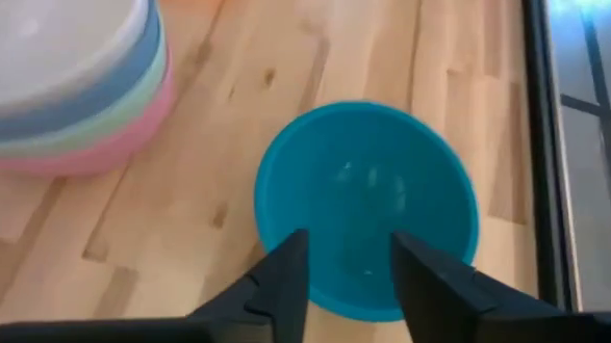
Is the gripper on the left-hand side of the pink bowl at pixel (94,160)?
Answer:
nope
Would moving the gripper to the right take it away from the teal bowl at pixel (362,177)?
Answer:
nope
i'm wondering: would 0.3m forward leave the fingertips short of the teal bowl at pixel (362,177)?
Answer:
nope
